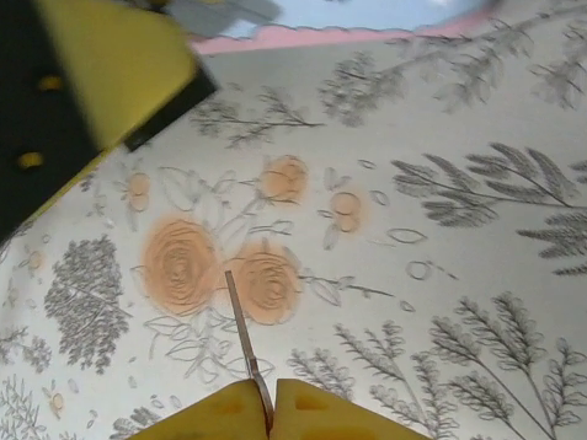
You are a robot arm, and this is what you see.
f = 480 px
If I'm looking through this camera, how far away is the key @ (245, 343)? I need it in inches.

6.8 inches

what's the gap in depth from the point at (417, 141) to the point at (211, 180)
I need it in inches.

1.5 inches

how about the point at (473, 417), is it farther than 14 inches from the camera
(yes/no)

No

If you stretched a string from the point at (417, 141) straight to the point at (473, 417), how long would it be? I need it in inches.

3.3 inches

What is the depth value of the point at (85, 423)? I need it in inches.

8.4 inches

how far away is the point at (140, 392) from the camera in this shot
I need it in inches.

7.8 inches

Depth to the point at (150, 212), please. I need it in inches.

8.0 inches

